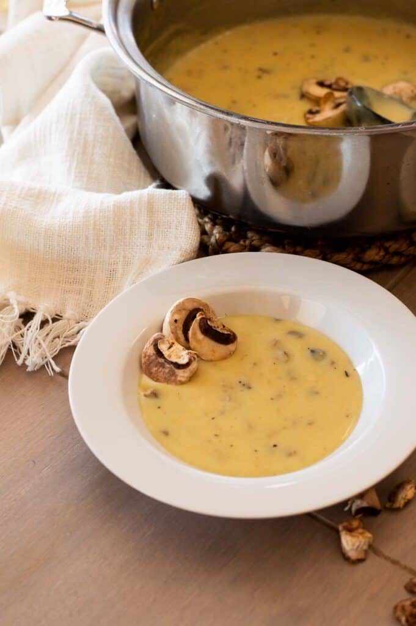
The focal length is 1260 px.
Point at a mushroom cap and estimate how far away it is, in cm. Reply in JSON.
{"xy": [167, 360], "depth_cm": 82.7}
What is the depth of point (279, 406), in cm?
80.7
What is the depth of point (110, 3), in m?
0.940
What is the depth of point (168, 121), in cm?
91.2
